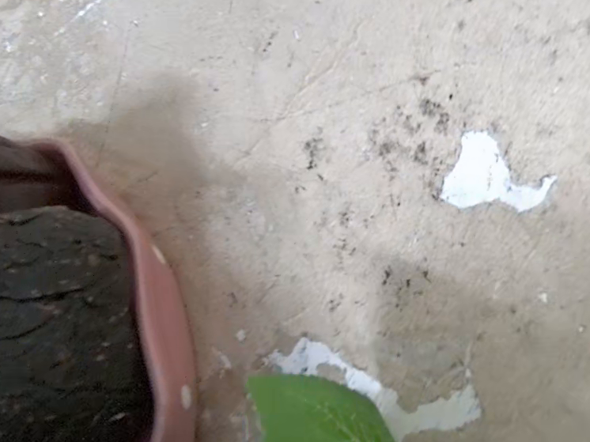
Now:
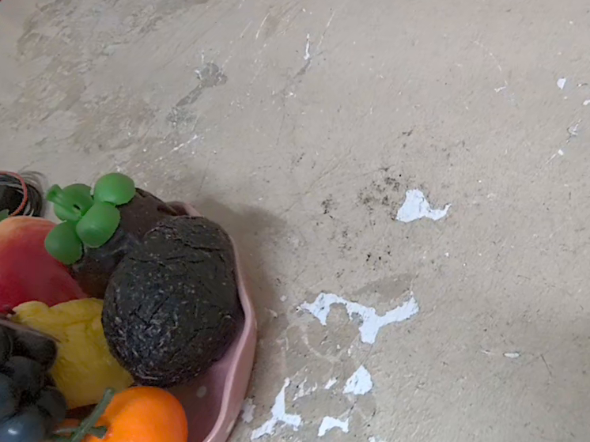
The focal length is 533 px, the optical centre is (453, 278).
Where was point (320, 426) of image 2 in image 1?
out of view
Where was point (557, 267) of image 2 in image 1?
out of view
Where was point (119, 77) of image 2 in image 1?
out of view
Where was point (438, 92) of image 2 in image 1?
out of view
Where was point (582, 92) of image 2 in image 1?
out of view
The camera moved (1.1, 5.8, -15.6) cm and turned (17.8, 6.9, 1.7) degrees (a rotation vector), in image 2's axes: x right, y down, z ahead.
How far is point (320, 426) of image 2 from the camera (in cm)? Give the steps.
Match in image 1: out of view, so can't triangulate
Depth ≈ 26.3 cm
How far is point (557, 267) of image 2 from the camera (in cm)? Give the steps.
Match in image 1: out of view, so can't triangulate
Depth ≈ 26.6 cm
